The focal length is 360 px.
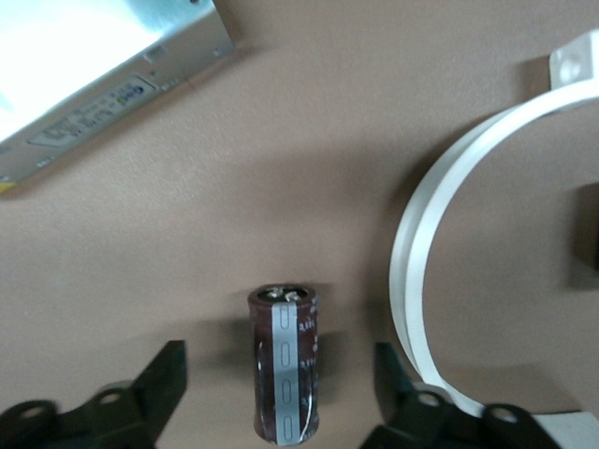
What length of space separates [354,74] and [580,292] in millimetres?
149

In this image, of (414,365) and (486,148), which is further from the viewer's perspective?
(414,365)

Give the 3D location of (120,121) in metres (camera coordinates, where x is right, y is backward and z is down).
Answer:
(-0.079, -0.157, -0.047)

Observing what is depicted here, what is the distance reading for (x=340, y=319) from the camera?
0.172 metres

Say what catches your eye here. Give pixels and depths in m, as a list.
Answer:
- dark brown capacitor (284, 367): 0.146 m

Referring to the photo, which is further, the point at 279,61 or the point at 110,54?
the point at 279,61

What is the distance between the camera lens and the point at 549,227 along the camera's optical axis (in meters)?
0.168

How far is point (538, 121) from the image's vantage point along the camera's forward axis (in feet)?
0.530

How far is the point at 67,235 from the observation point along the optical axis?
16.3 cm

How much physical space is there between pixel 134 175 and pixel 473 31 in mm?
161

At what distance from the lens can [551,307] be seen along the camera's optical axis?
0.174 meters

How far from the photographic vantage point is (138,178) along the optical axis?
160 mm

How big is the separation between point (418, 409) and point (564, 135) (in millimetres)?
140

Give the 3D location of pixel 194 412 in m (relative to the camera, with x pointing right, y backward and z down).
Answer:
(-0.053, -0.177, 0.091)

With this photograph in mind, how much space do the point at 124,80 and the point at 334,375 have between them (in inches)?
6.09

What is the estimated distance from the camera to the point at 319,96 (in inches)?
6.20

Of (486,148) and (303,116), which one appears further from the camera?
(303,116)

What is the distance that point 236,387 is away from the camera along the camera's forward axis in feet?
0.576
